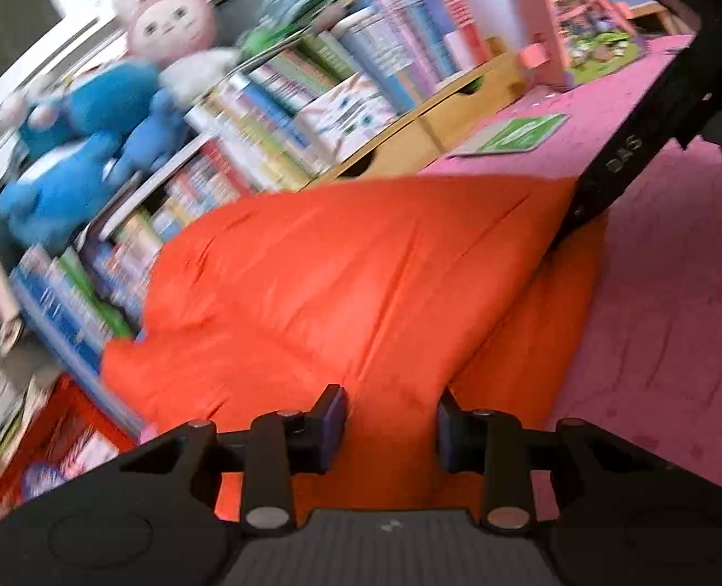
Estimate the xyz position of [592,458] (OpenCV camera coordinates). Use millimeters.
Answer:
(47, 34, 69)

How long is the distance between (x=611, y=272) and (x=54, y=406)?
0.595 metres

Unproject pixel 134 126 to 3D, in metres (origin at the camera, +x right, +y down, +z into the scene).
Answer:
(-0.318, -0.229, 0.474)

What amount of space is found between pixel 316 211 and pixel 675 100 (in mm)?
171

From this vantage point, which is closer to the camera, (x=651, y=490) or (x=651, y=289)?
(x=651, y=490)

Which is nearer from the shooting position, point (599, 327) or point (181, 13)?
point (599, 327)

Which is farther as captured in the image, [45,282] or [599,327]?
[45,282]

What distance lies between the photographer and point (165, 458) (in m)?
0.080

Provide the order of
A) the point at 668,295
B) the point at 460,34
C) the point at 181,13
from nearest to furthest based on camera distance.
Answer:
the point at 668,295, the point at 181,13, the point at 460,34

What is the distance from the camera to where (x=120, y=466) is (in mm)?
69

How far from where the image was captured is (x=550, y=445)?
8.3cm

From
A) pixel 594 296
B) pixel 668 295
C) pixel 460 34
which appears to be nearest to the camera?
pixel 668 295

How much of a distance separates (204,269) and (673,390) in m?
0.236

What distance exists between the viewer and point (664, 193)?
8.11 inches

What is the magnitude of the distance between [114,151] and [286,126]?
25.4 cm

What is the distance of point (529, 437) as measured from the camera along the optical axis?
3.37 inches

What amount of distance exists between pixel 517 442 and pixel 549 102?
0.549 m

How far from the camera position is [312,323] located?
171 mm

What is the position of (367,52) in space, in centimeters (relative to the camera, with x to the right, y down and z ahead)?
(0.5, -36.2, 54.5)

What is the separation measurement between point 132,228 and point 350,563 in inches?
21.20

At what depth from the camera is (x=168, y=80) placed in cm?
51.8

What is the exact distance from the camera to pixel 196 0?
49.3cm

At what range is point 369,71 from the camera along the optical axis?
56.4 centimetres
